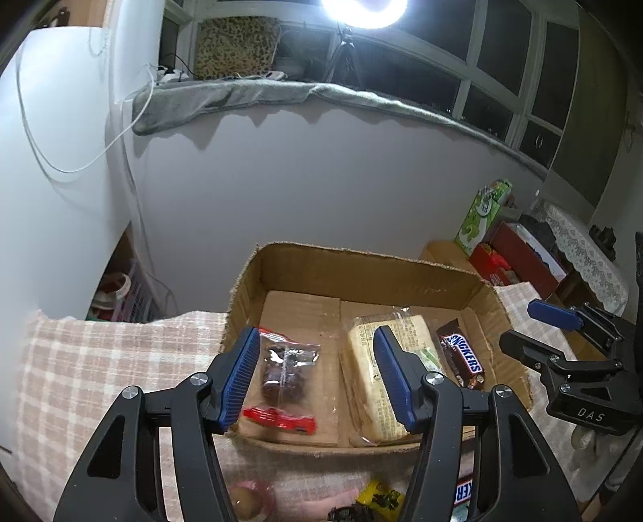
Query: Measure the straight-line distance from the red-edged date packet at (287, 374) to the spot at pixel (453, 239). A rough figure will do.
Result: Approximately 927 millimeters.
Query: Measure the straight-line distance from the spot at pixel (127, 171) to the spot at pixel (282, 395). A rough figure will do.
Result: Approximately 605 millimeters.
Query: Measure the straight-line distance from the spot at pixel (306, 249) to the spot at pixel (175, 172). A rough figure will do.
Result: Approximately 463 millimeters.
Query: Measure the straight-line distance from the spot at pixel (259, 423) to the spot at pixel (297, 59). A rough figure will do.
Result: Approximately 1195 millimeters.
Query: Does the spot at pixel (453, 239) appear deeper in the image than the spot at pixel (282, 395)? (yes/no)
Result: yes
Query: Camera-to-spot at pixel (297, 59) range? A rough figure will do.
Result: About 787 millimeters.
